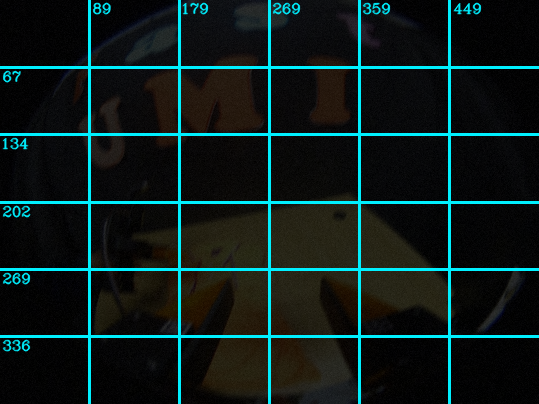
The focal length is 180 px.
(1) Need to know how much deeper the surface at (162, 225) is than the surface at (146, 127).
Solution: 236 millimeters
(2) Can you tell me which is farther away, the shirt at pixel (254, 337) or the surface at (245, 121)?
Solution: The surface at (245, 121)
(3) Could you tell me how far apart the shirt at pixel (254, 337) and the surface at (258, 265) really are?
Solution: 223 millimeters
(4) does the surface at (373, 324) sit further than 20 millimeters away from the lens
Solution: Yes
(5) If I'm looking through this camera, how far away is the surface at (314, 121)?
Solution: 516 millimeters
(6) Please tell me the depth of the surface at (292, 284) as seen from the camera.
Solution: 397 millimeters
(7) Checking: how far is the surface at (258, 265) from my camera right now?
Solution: 455 millimeters
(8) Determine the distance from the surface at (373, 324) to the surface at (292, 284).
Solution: 373 millimeters
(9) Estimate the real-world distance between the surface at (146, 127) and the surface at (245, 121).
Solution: 315 millimeters
